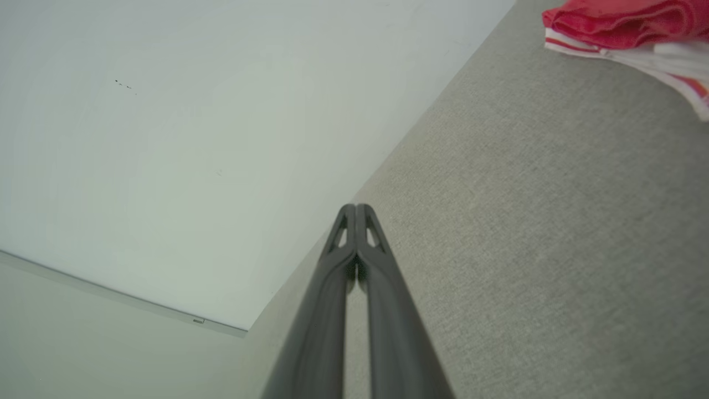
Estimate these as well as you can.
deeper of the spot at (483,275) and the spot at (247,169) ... spot at (247,169)
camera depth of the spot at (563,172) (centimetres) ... 17.4
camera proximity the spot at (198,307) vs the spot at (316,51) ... spot at (316,51)
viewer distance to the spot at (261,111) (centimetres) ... 60.1
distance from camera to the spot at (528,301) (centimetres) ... 15.5
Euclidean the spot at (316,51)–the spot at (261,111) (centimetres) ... 17.6
